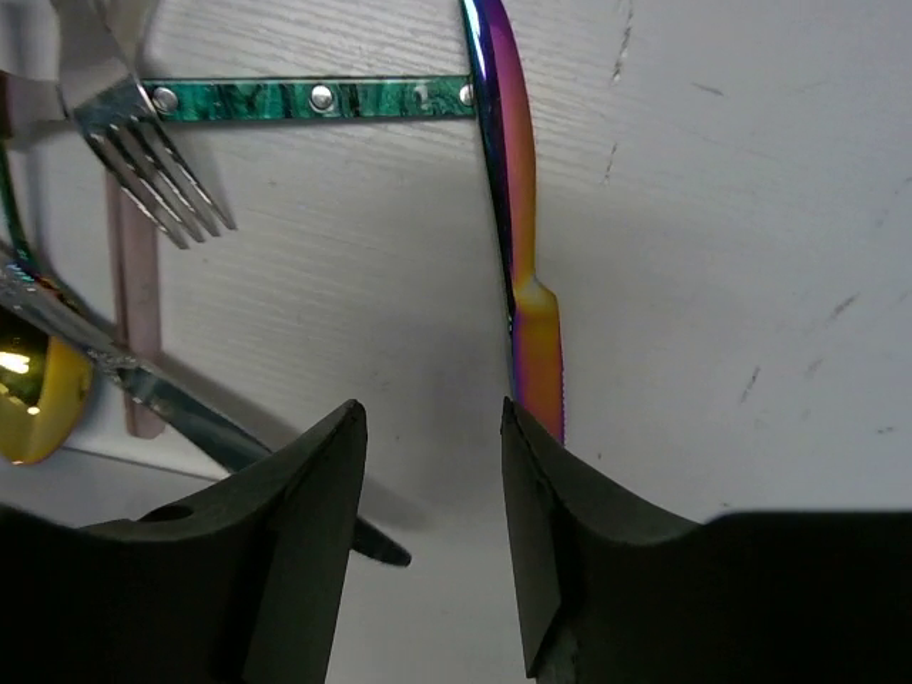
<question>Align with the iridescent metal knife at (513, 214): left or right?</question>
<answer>Right.</answer>
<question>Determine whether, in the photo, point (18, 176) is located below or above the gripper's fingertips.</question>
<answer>Above.</answer>
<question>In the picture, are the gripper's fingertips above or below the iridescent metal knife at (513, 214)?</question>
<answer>Below.</answer>
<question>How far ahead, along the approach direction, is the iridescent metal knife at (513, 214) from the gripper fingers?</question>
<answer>72 mm.</answer>
